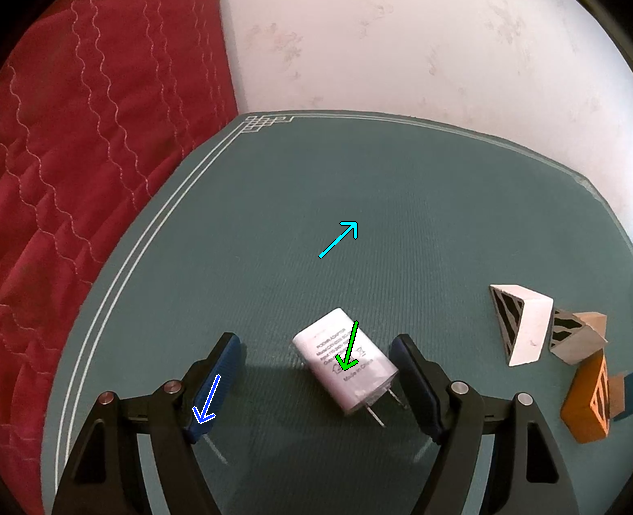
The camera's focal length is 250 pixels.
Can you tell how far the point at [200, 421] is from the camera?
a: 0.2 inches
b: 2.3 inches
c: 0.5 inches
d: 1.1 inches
b: 2.3 inches
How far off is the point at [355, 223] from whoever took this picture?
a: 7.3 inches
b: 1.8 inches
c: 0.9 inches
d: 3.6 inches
a: 7.3 inches
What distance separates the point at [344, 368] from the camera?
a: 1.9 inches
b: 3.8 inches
b: 3.8 inches
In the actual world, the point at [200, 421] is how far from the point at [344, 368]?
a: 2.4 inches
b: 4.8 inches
a: 2.4 inches
